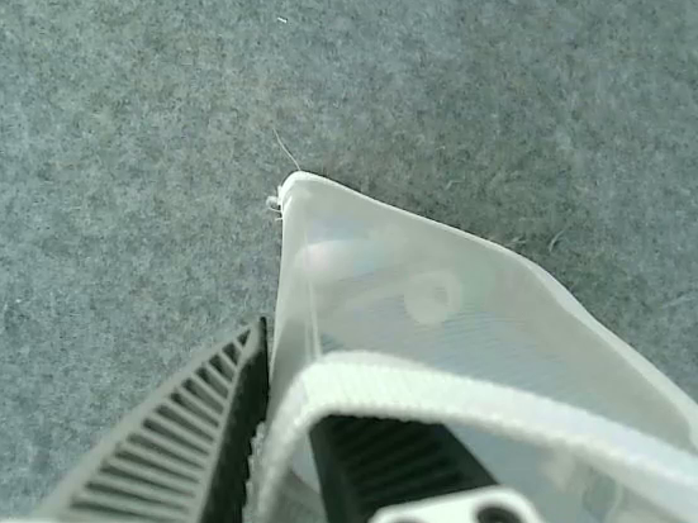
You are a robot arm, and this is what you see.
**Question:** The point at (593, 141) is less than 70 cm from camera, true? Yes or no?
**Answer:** Yes

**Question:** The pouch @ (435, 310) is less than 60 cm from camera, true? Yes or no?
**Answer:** Yes

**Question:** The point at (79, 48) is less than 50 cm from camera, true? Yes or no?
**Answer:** Yes

